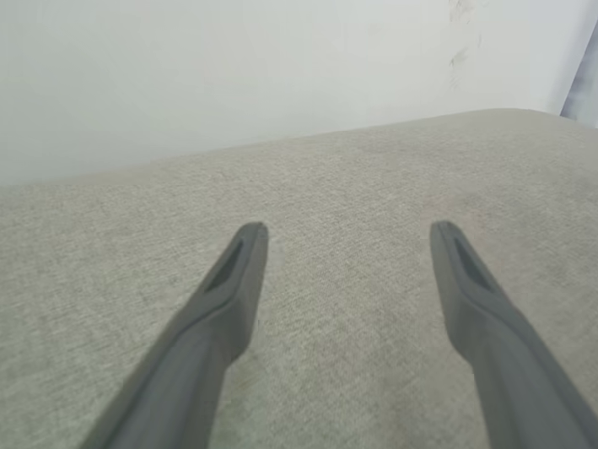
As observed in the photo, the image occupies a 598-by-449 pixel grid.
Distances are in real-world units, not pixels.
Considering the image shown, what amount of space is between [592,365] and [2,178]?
1.639 ft

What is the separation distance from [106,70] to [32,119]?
8.2 centimetres

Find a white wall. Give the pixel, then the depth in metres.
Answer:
(164, 25), 0.438 metres

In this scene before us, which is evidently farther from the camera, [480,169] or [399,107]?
[399,107]

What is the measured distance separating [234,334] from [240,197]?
176mm

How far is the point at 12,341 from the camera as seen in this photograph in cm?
15.9

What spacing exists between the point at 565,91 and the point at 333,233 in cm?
101.4

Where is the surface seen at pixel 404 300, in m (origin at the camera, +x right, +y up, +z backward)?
(0.047, -0.033, -0.179)

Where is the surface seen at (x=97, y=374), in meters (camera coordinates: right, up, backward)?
(-0.065, -0.049, -0.147)

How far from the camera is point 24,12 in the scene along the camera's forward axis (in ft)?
1.241

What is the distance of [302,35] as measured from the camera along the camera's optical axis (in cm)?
52.1

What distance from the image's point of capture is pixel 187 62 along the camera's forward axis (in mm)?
468

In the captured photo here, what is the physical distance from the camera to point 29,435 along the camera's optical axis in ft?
0.426

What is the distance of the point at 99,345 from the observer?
0.516 feet

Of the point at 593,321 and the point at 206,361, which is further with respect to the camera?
the point at 593,321

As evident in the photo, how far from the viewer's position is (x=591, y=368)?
14.9 centimetres

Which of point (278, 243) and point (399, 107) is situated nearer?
point (278, 243)

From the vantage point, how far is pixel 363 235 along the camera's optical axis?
0.222 m
